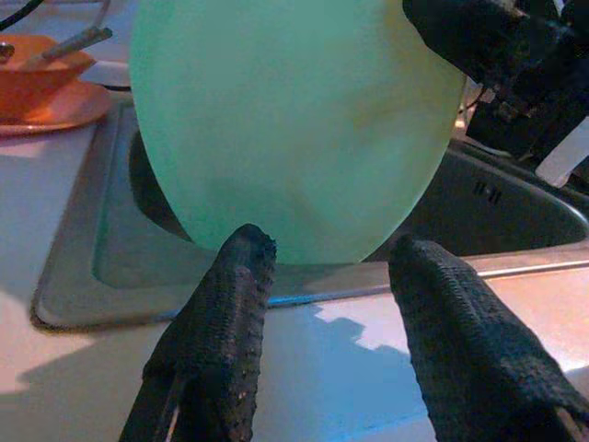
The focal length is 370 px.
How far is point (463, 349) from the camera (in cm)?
6.2
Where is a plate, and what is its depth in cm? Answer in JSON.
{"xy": [294, 129], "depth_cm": 17.5}
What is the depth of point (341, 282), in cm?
19.1
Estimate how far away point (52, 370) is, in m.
0.133
